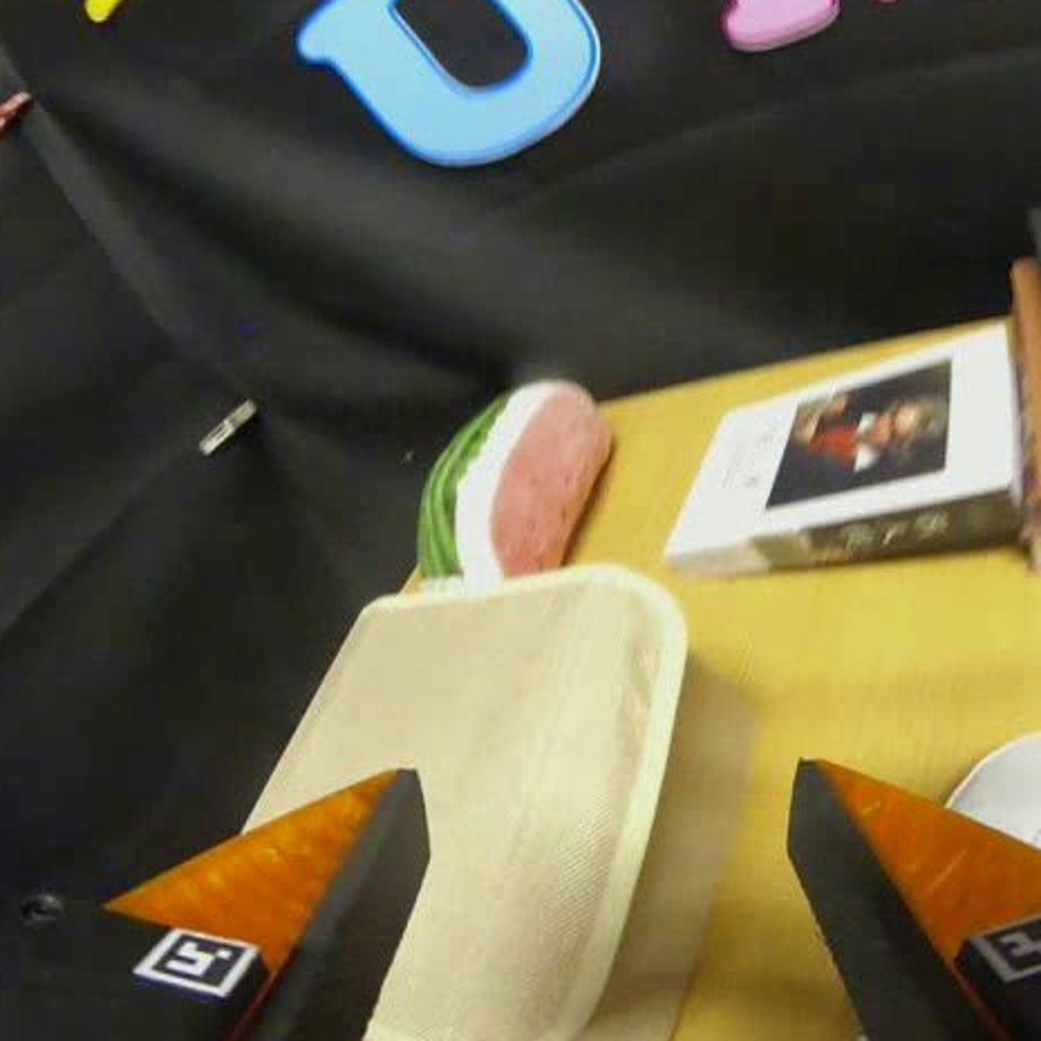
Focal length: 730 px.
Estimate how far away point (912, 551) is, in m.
0.503
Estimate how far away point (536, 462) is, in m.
0.691
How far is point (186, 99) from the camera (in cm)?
78.2
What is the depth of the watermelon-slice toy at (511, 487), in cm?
71.6
